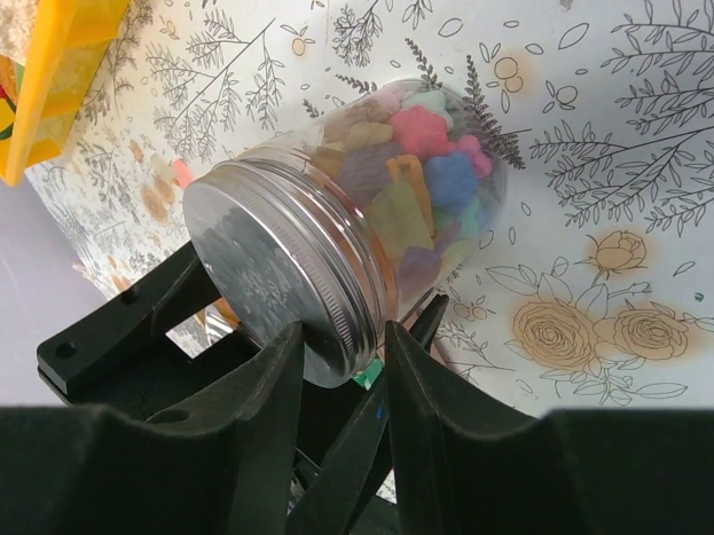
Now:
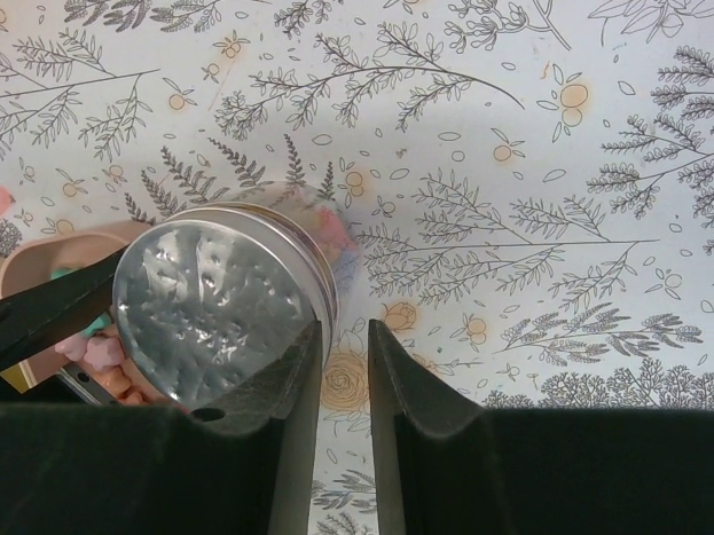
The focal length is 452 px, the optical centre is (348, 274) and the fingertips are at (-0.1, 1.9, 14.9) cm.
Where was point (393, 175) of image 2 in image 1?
[563, 42]
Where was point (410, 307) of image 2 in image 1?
[634, 237]
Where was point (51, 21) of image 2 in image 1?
[195, 13]
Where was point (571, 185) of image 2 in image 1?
out of view
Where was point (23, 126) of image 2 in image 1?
[215, 118]
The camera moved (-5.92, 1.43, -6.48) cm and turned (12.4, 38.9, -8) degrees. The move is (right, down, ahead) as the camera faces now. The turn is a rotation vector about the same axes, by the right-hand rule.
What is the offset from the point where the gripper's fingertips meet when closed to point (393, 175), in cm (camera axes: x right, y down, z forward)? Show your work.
Same point in image 1: (563, 42)
Lens distortion: small
Without the rotation = (563, 42) rotated by (-12.4, -38.9, 8) degrees = (256, 177)
Parallax in x = 256 - 393 = -137 px
Pixels from centre = 256 - 348 = -92 px
Depth = (focal length × move right - pixels from centre × move ahead) / parallax = (452 × (-5.92) - (-92) × (-6.48)) / (-137) = (-2675.84 - 596.16) / (-137) = -3272 / (-137) = 23.9 cm
Right of the camera = (x - centre x) × depth / focal length = (393 - 348) × 23.9 / 452 = 2.4 cm
Down from the camera = (y - centre y) × depth / focal length = (175 - 274) × 23.9 / 452 = -5.2 cm
From the fingertips = (right, down, depth) - fingertips = (2.4, -5.2, 23.9) - (-0.1, 1.9, 14.9) = (2.5, -7.1, 9.0) cm
Is that point where the fingertips would close? no
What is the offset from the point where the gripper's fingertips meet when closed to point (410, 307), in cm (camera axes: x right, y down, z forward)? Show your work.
Same point in image 1: (634, 237)
Lens distortion: small
Without the rotation = (634, 237) rotated by (-12.4, -38.9, 8) degrees = (292, 351)
Parallax in x = 292 - 410 = -118 px
Pixels from centre = 292 - 348 = -56 px
Depth = (focal length × move right - pixels from centre × move ahead) / parallax = (452 × (-5.92) - (-56) × (-6.48)) / (-118) = (-2675.84 - 362.88) / (-118) = -3038.72 / (-118) = 25.8 cm
Right of the camera = (x - centre x) × depth / focal length = (410 - 348) × 25.8 / 452 = 3.5 cm
Down from the camera = (y - centre y) × depth / focal length = (307 - 274) × 25.8 / 452 = 1.9 cm
From the fingertips = (right, down, depth) - fingertips = (3.5, 1.9, 25.8) - (-0.1, 1.9, 14.9) = (3.6, 0.0, 10.9) cm
Is that point where the fingertips would close? no
